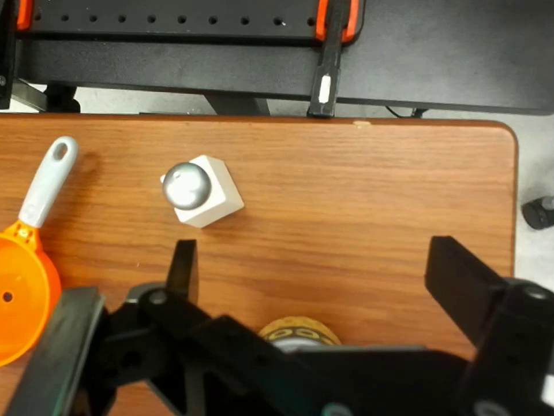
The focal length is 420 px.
Q: Check whether the width of the handle is under 3 cm.
A: yes
Q: Along its longest axis, how long is the handle (centimeters)?
A: ~6.5 cm
Q: What's the camera's distance to the handle (centimeters)?
A: ~28.8 cm
